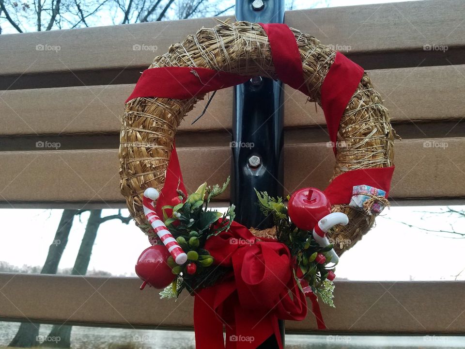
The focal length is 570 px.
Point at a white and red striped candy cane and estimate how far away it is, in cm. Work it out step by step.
Pixel: (162, 227)
Opposite edges: (144, 192), (181, 263)
Size in the image = √((181 − 144)² + (263 − 192)²) = 80 px
True size ≈ 8.2 cm
Depth = focal length × true size ÷ size in the image = 570 × 8.2 ÷ 80 = 58.4 cm
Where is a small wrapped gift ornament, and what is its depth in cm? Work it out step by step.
Pixel: (368, 198)
Opposite edges: (352, 195), (388, 204)
Size in the image = √((388 − 352)² + (204 − 195)²) = 37 px
True size ≈ 4.2 cm
Depth = focal length × true size ÷ size in the image = 570 × 4.2 ÷ 37 = 64.7 cm
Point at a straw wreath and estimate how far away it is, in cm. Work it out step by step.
Pixel: (253, 62)
Opposite edges: (127, 106), (390, 126)
Size in the image = √((390 − 127)² + (126 − 106)²) = 264 px
True size ≈ 31.3 cm
Depth = focal length × true size ÷ size in the image = 570 × 31.3 ÷ 264 = 67.6 cm
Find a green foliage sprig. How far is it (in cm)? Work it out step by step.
Pixel: (195, 237)
Opposite edges: (189, 292), (203, 183)
Size in the image = √((203 − 189)² + (292 − 183)²) = 110 px
True size ≈ 11.4 cm
Depth = focal length × true size ÷ size in the image = 570 × 11.4 ÷ 110 = 59.1 cm
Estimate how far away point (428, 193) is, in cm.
84.3
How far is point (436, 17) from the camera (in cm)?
89.2
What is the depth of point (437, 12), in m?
0.894
